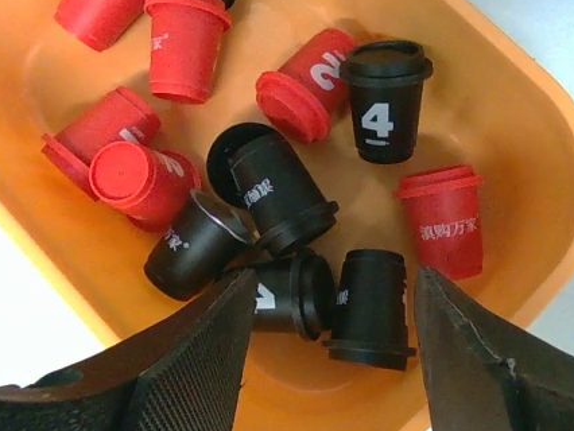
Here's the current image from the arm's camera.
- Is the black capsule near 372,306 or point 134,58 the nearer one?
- the black capsule near 372,306
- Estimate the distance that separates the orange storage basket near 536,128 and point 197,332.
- around 14.1 centimetres
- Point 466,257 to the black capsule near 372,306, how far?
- around 4.0 centimetres
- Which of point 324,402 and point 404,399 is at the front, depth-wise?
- point 404,399
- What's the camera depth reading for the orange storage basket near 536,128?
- around 17.8 centimetres
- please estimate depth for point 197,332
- around 9.9 centimetres
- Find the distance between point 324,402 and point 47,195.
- around 13.4 centimetres
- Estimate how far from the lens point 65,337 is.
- around 24.0 centimetres
